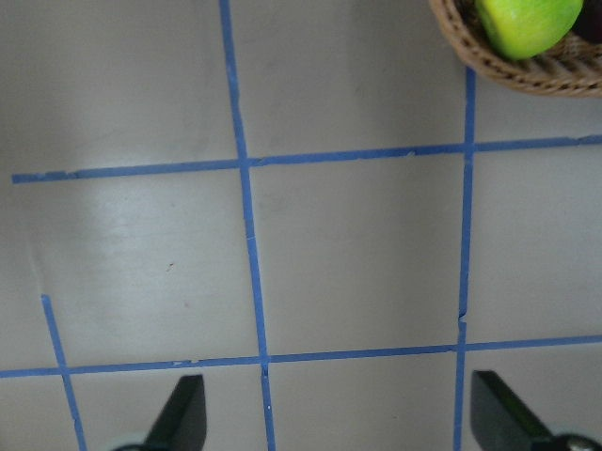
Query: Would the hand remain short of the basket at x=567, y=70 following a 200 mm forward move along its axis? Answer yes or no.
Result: yes
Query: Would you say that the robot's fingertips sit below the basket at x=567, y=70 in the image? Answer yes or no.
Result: yes
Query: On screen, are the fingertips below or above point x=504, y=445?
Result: above
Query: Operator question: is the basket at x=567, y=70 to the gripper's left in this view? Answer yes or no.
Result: no
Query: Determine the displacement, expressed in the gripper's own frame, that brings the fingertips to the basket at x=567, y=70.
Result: right by 229 mm, then up by 177 mm, then forward by 252 mm
